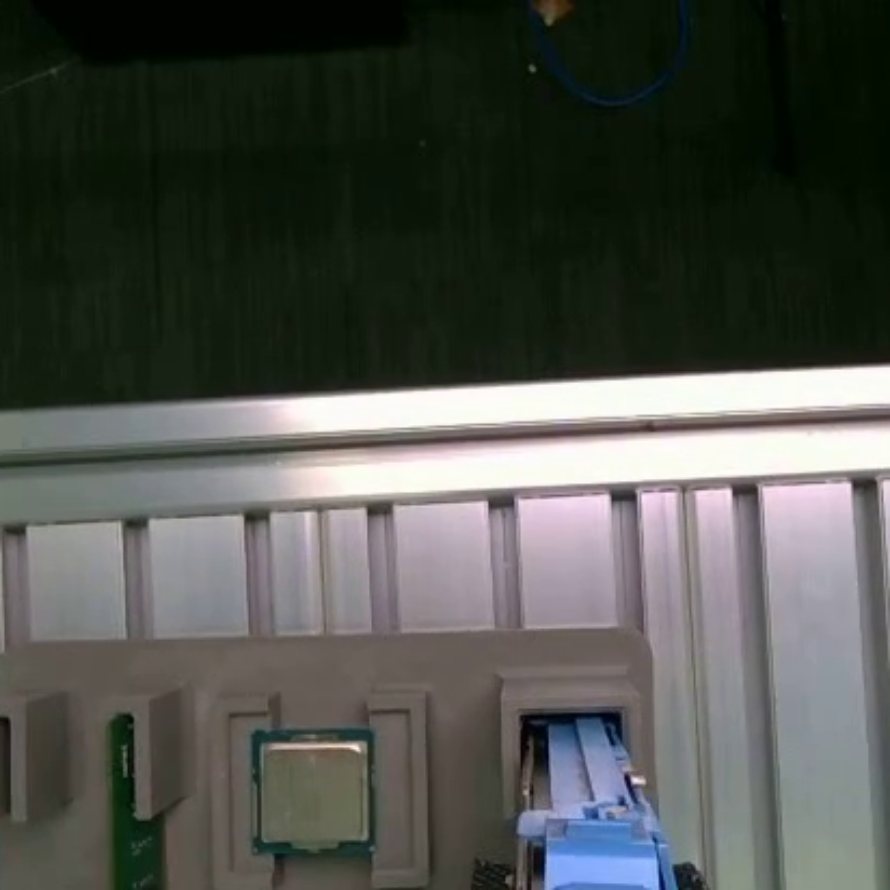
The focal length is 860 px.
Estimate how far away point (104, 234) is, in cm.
108.2
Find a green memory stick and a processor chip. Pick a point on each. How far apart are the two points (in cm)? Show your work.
Green memory stick: pixel (124, 867), depth ≈ 24.3 cm
Processor chip: pixel (312, 789), depth ≈ 25.4 cm
Difference across the image ≈ 5.5 cm
Depth difference = 25.4 − 24.3 = 1.1 cm
Straight-line distance = √(difference across the image² + depth difference²) = √(5.5² + 1.1²) = 5.6 cm
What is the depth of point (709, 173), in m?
1.108
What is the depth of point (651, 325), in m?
1.100
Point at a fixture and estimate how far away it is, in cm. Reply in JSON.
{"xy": [87, 670], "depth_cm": 26.4}
